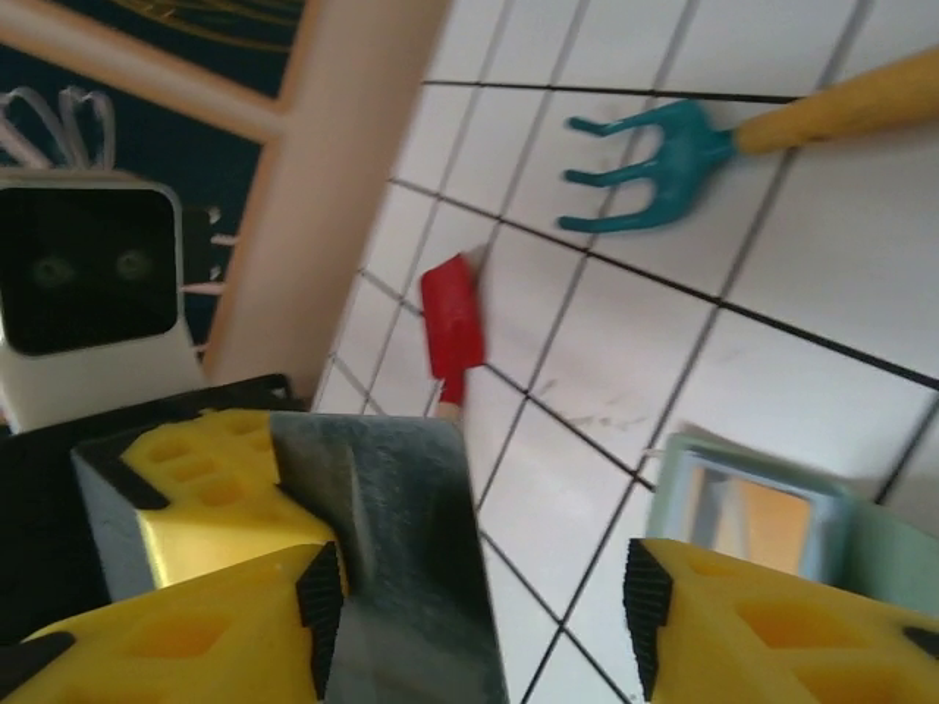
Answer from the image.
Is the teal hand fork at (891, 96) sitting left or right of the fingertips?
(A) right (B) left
A
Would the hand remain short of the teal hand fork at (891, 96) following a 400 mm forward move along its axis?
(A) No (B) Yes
A
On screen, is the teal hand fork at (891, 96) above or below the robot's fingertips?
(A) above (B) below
A
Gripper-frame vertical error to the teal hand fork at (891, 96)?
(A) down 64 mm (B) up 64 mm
B
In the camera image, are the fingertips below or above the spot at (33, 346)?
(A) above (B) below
B
